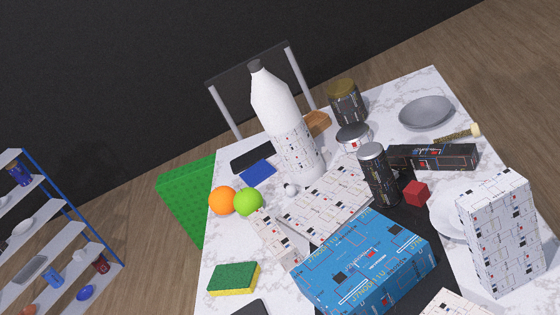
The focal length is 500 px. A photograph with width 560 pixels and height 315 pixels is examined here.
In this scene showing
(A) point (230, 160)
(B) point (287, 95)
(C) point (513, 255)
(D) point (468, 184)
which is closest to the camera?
(C) point (513, 255)

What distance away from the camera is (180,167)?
253.9cm

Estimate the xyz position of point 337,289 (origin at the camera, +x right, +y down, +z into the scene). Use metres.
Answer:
(0.093, 0.213, 0.813)

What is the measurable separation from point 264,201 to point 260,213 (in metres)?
0.099

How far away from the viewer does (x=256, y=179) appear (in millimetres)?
1264

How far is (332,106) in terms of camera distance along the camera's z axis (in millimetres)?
1263

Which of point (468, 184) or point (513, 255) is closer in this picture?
point (513, 255)

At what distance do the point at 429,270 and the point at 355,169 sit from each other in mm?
335

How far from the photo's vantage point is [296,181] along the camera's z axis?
1169 mm

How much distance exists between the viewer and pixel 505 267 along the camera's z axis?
2.371 feet

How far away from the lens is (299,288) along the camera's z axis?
903 mm

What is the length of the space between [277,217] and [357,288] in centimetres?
33.9

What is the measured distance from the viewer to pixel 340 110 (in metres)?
1.255

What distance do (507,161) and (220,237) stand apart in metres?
1.653

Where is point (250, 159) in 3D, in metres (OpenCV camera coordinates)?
(-0.080, 0.004, 1.355)

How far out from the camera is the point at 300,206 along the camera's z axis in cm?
110.0

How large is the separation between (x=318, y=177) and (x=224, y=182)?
0.958ft

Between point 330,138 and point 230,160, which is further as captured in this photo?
point 230,160

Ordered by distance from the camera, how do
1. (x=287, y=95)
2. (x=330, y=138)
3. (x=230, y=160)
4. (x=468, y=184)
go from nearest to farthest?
(x=468, y=184), (x=287, y=95), (x=330, y=138), (x=230, y=160)

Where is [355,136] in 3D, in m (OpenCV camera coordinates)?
(0.178, -0.049, 1.181)

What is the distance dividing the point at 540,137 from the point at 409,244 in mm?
1827

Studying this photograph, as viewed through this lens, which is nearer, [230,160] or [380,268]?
[380,268]

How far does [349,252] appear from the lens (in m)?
0.866
